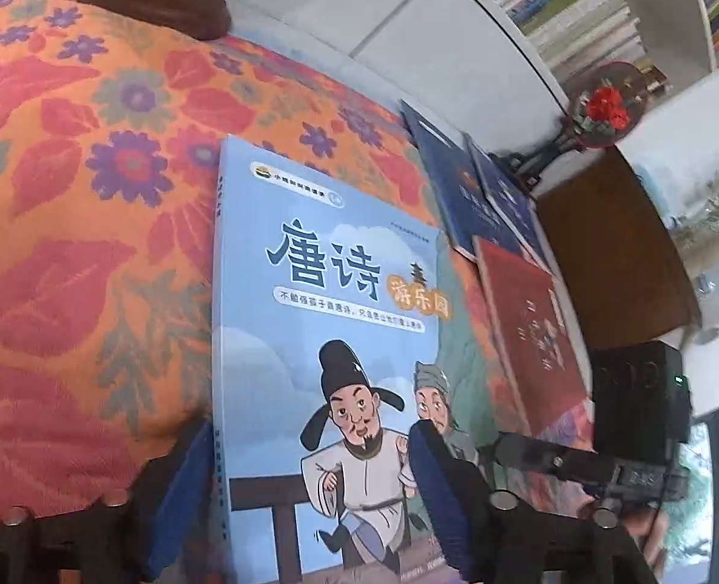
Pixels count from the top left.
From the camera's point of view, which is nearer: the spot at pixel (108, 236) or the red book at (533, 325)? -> Closer: the spot at pixel (108, 236)
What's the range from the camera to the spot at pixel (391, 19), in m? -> Estimated at 0.368 m.
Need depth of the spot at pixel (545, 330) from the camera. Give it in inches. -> Close to 14.1 in.
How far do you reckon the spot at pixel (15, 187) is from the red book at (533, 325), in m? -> That's roughly 0.388 m.
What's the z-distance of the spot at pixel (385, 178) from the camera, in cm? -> Close to 26.6 cm.
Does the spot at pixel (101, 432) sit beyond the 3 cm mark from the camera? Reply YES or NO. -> YES
